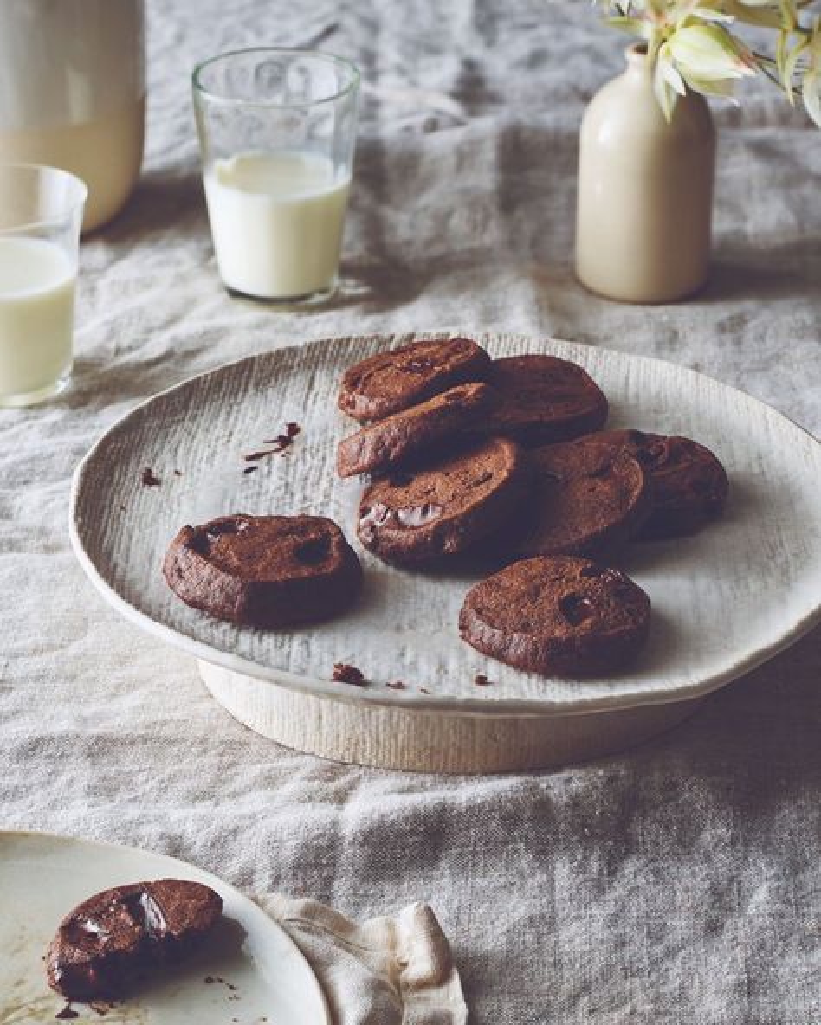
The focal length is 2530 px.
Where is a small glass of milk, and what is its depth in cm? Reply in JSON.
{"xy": [277, 168], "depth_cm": 101.4}
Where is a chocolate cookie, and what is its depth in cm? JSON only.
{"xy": [264, 568], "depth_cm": 71.5}
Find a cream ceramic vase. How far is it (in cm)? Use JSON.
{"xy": [643, 191], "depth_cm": 98.5}
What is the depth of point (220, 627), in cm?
71.2
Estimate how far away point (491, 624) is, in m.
0.70
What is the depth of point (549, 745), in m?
0.72
